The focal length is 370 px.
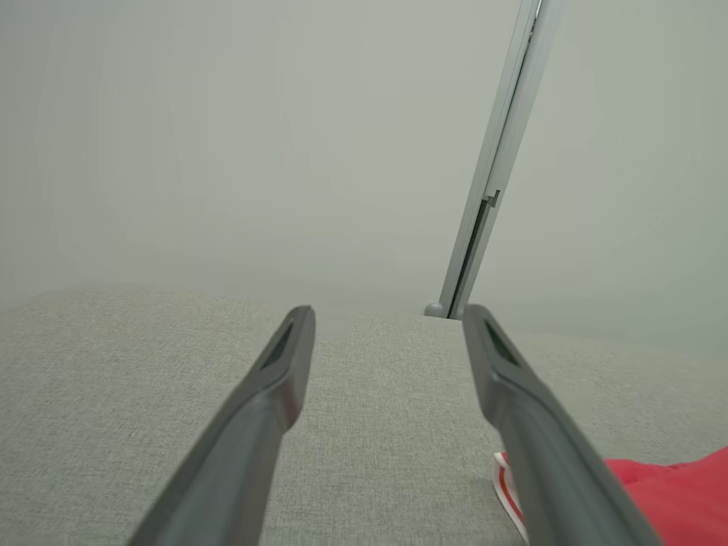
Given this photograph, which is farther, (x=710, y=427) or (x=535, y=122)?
(x=535, y=122)

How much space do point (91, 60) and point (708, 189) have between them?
115.1 cm

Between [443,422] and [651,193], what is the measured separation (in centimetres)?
72.2

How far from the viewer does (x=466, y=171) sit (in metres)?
0.69

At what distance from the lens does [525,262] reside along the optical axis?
0.75 meters

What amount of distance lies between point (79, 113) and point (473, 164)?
67.8cm

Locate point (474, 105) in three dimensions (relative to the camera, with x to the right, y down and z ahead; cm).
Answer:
(19.5, -29.5, 64.8)

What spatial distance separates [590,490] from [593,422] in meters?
0.31

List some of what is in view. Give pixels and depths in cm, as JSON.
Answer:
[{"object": "garment", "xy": [709, 500], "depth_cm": 18.8}]

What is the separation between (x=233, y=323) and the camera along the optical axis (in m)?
0.38

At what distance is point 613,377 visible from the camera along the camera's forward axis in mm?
374

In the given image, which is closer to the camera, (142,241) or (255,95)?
(255,95)

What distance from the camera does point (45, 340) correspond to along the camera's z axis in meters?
0.32

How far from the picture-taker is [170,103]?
0.64 meters

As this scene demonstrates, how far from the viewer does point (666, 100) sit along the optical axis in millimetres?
633

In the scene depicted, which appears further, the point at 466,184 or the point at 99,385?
the point at 466,184

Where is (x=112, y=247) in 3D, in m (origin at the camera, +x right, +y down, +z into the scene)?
(-0.475, -0.047, 0.735)

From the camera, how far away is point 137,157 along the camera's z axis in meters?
0.67
